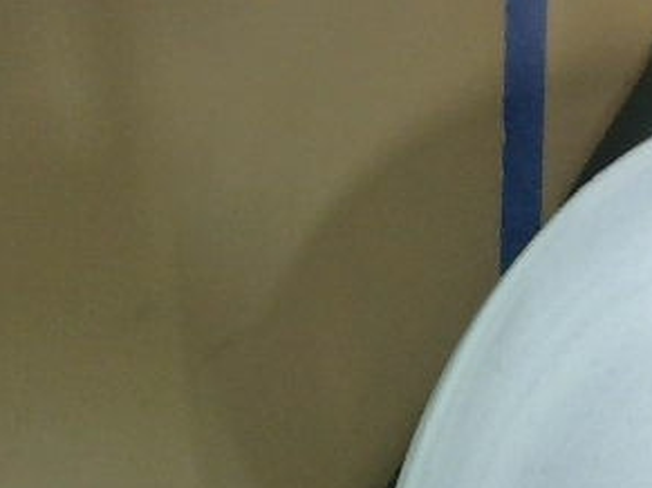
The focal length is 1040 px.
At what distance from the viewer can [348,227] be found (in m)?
0.21

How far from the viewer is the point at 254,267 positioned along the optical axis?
0.21 metres

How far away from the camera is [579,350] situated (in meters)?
0.19

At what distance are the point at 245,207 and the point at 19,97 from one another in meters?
0.05

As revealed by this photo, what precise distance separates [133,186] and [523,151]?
83 mm

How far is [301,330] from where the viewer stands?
8.35 inches

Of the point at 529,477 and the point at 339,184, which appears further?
the point at 339,184

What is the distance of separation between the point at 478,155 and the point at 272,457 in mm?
76

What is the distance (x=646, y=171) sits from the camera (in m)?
0.18

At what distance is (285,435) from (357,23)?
0.276ft

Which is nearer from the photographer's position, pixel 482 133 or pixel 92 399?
pixel 92 399

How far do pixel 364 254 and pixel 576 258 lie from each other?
4.9 cm

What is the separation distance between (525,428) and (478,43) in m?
0.08

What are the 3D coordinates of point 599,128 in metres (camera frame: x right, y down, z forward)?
(0.058, -0.024, 0.228)

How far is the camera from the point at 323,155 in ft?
0.69

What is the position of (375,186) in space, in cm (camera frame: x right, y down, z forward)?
(1.0, -1.1, 21.4)

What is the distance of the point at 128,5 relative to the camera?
19.3 centimetres

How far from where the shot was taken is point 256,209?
206 millimetres

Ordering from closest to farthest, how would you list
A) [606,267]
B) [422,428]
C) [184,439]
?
[422,428] < [606,267] < [184,439]

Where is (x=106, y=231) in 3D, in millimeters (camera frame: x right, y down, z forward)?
(-42, -2, 197)

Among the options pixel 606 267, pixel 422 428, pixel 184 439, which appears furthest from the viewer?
pixel 184 439

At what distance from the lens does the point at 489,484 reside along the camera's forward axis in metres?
0.18
